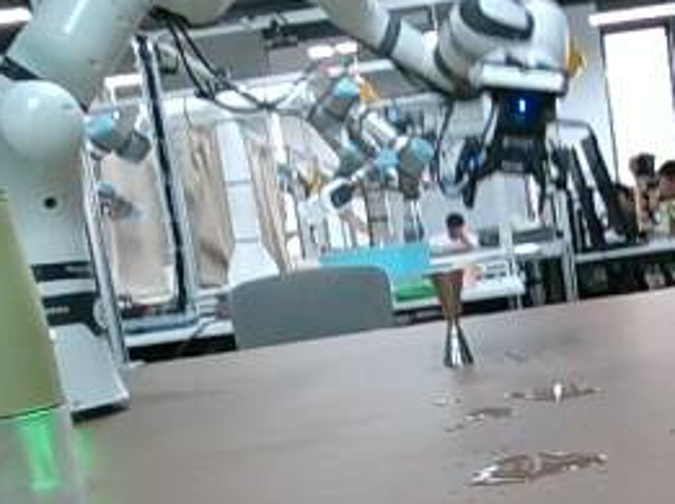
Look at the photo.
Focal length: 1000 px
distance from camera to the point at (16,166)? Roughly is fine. Approx. 1.2 metres
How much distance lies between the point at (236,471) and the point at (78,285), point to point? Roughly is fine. Approx. 0.5 metres
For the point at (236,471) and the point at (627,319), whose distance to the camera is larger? The point at (627,319)
